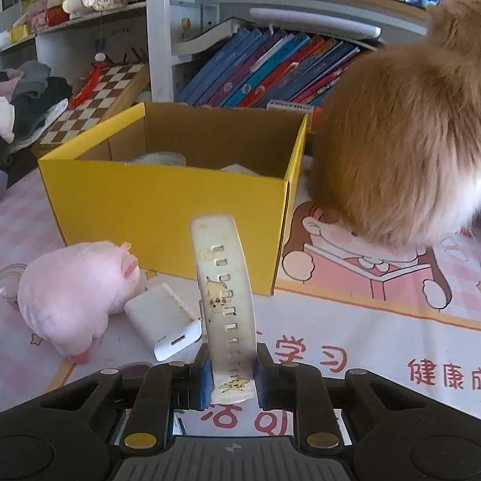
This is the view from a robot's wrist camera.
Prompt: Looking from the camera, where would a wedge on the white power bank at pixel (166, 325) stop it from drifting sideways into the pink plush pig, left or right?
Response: left

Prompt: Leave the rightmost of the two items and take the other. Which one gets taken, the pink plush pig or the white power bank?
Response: the pink plush pig

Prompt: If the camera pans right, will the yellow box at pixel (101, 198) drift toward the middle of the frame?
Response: no

